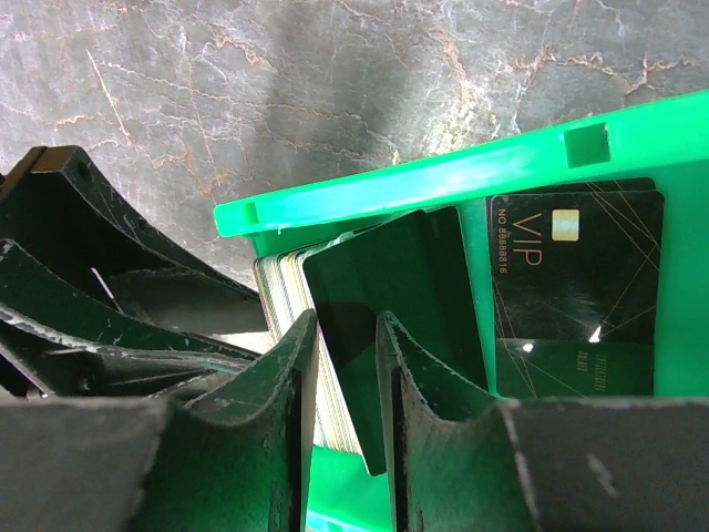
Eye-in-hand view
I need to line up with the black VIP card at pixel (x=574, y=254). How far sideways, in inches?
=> 3.0 in to the right
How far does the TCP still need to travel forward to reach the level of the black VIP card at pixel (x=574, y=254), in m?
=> about 0.013 m
